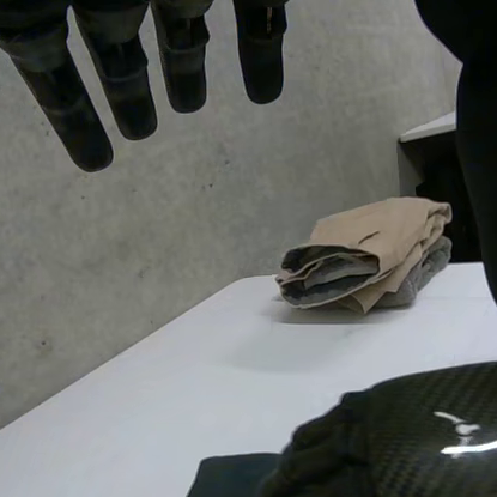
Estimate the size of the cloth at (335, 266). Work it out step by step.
Physical span ≈ 23.8 cm
Endpoints: (278, 284), (440, 236)
Span in the image = √((440 - 278)² + (284 - 236)²) = 169 px
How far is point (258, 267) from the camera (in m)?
1.08
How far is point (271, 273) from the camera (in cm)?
111.4
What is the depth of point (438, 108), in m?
2.10
